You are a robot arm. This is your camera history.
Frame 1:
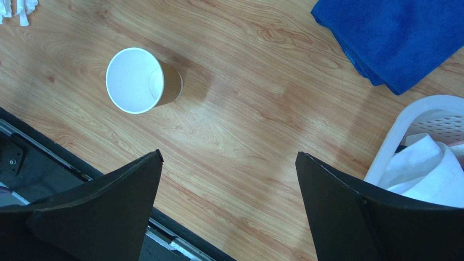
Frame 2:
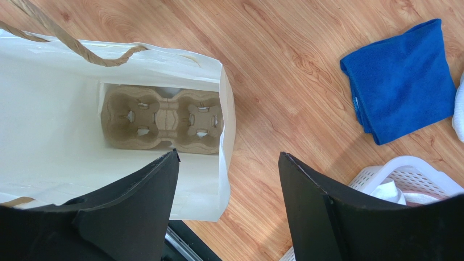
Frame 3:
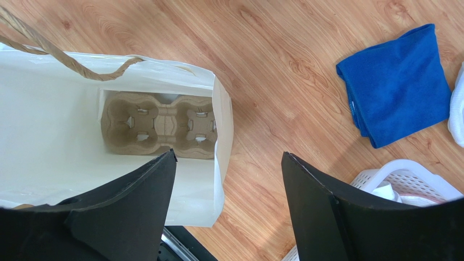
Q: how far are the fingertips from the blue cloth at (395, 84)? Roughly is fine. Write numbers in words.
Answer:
Thirty-seven centimetres.
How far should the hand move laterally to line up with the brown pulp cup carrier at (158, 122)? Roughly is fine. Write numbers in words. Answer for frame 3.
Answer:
Left thirteen centimetres.
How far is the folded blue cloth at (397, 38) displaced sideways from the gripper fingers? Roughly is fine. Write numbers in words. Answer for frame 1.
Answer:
Right twenty-one centimetres.
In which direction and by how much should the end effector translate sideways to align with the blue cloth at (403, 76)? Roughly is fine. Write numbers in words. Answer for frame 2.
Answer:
Right twenty-eight centimetres.
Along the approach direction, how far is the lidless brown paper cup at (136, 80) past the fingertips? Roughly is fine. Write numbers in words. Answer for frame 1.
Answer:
Twenty-one centimetres.
